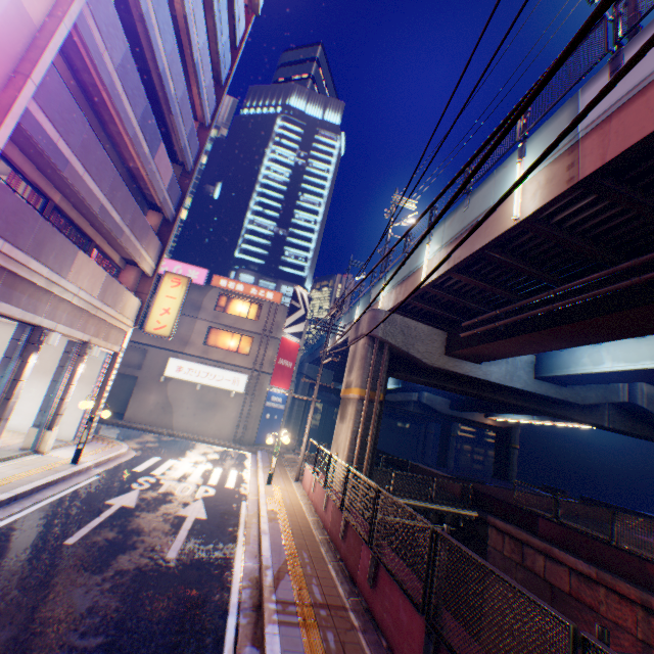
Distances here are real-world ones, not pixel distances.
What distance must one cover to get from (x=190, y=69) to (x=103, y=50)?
27.2ft

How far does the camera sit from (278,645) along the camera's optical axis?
5020 millimetres

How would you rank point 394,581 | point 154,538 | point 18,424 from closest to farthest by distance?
point 394,581, point 154,538, point 18,424

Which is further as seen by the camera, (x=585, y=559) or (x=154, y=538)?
(x=585, y=559)

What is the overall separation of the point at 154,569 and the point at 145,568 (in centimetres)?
18

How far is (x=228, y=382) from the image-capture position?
2589 cm

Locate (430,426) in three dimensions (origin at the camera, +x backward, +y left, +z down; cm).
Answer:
(-7988, -2534, 2434)

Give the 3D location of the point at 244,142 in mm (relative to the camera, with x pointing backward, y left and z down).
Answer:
(-62375, 15691, -35183)

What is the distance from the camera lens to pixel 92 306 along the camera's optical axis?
12.2 meters

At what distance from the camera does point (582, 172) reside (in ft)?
22.7

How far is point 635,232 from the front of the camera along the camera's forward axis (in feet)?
27.1

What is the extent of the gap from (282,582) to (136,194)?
1690 cm

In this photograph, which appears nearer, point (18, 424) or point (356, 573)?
point (356, 573)

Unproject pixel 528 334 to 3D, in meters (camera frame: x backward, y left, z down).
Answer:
(-12.03, -7.43, 0.28)

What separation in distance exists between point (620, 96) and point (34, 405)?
72.0 ft

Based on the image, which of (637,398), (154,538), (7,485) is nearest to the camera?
(154,538)

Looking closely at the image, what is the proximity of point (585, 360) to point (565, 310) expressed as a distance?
678cm

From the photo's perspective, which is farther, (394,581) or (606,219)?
(606,219)

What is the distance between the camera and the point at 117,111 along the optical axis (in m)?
10.7

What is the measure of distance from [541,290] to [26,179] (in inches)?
670

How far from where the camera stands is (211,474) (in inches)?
591

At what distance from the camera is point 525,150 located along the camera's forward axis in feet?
29.5

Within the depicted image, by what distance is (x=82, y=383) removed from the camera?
15062 millimetres
